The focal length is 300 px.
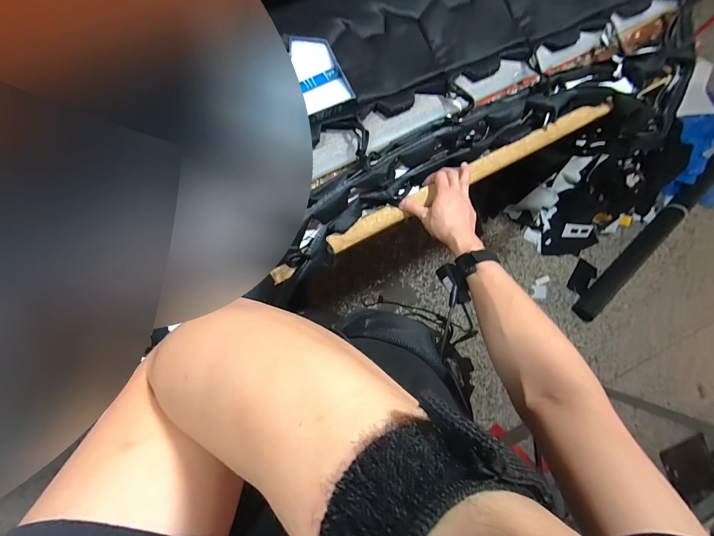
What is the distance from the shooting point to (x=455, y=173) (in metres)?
0.563

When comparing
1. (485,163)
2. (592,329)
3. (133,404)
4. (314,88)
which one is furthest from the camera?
(592,329)

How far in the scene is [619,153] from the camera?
1.254 metres

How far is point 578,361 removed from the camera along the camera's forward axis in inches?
12.84

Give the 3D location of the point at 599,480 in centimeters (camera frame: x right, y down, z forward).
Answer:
(19.5, 17.1, 24.5)

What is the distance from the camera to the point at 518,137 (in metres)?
0.604

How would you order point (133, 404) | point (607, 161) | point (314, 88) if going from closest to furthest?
1. point (133, 404)
2. point (314, 88)
3. point (607, 161)

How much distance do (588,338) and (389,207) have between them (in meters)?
1.706

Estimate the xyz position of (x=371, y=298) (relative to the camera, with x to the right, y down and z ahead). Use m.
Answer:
(0.075, 0.151, 1.515)

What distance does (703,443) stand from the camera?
1753mm

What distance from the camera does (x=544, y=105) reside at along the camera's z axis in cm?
59.0

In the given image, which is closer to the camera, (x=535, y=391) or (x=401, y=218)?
(x=535, y=391)

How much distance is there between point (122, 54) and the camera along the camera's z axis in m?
0.420

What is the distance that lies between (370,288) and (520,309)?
3.807 feet

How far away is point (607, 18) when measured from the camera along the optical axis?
646 mm

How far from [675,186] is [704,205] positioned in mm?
173

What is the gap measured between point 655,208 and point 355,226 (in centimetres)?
204.9

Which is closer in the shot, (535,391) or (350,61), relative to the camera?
(535,391)

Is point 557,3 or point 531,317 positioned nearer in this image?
point 531,317

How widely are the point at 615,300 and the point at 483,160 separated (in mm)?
1616

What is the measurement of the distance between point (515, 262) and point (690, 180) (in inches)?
45.26

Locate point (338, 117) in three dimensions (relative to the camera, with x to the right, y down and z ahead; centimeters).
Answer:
(-3.3, -27.1, 54.8)

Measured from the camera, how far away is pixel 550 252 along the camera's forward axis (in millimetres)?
1652
